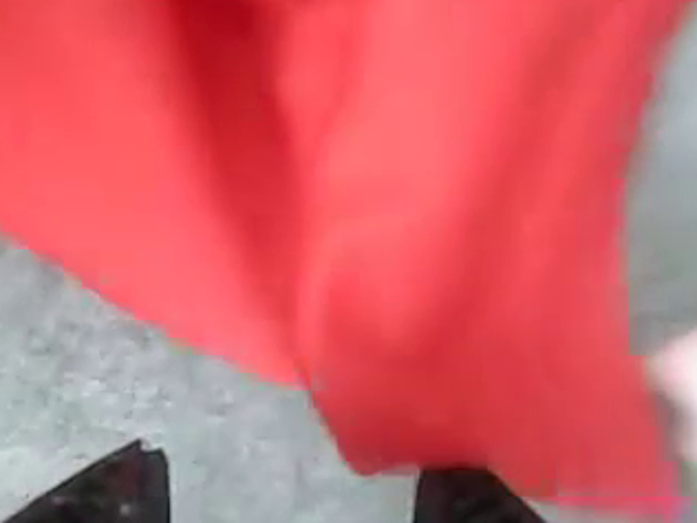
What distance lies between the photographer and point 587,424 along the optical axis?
0.535ft

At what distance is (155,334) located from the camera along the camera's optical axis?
0.162 metres

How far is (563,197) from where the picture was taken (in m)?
0.150

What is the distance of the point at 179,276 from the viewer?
0.514 ft

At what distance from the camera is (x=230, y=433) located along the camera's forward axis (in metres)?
0.171

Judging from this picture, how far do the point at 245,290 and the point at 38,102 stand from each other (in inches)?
1.67

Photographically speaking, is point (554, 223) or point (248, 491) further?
point (248, 491)

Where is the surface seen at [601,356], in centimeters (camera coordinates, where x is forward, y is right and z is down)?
(16.0, 3.9, 1.5)

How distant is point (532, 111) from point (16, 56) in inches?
2.90

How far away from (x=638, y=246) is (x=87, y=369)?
90 millimetres

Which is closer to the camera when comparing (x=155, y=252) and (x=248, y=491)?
(x=155, y=252)

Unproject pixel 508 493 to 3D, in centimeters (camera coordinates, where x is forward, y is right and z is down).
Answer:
(12.3, 1.9, 2.8)

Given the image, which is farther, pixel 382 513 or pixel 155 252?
pixel 382 513

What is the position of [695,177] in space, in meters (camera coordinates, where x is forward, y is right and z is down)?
(0.154, 0.050, -0.012)

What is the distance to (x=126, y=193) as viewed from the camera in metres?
0.151

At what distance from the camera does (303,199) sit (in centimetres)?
15.4

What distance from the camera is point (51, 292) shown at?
0.158 meters

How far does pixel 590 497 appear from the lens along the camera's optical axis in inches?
6.71

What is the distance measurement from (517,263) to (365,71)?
1.40 inches
